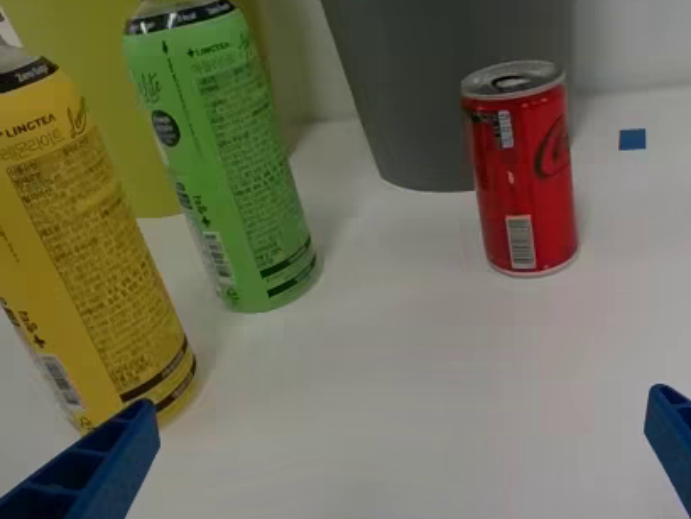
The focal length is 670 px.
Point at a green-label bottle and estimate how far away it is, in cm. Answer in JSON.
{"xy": [206, 92], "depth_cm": 31.8}
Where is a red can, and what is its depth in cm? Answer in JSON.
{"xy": [516, 125], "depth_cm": 31.5}
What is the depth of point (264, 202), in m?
0.35
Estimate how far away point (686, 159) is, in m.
0.44
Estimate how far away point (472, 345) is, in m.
0.32
